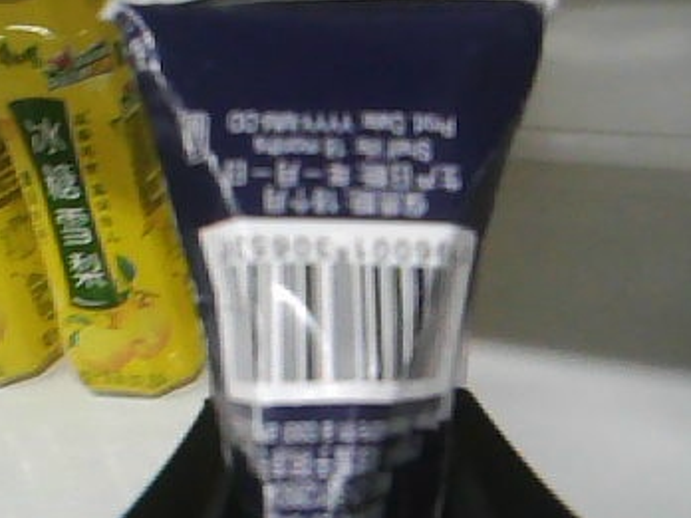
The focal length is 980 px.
In this image, the depth of the spot at [276, 298] is roughly 0.082 metres.
Between the spot at [618, 356] and the spot at [453, 159], the nearer to the camera turns out to be the spot at [453, 159].
In this photo, of the spot at [296, 231] and the spot at [670, 122], the one closer to the camera is the spot at [296, 231].
The spot at [499, 282] is more remote from the camera than the spot at [193, 32] by 0.378 metres.
A string stretched from the spot at [499, 282] to the spot at [296, 231] would measure 0.387 metres.
Between the spot at [453, 159] and the spot at [193, 32], the distance is 0.025 metres.
